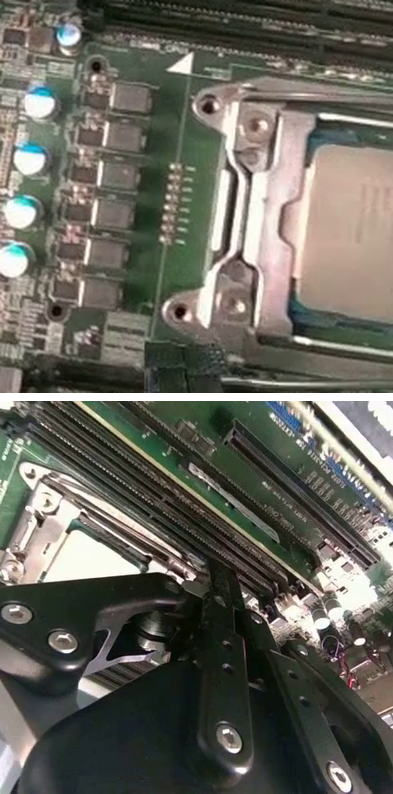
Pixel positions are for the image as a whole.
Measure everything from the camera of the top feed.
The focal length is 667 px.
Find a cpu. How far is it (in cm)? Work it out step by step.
Pixel: (380, 230)
Opposite edges: (364, 321), (389, 150)
Size in pixels = √((389 − 364)² + (321 − 150)²) = 173 px
Physical size ≈ 4.5 cm
Distance = focal length × physical size / size in pixels = 667 × 4.5 / 173 = 17.3 cm
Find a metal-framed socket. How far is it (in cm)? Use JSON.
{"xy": [255, 209], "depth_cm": 17.5}
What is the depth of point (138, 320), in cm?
17.6
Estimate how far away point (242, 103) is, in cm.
18.0
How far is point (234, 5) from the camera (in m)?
0.187
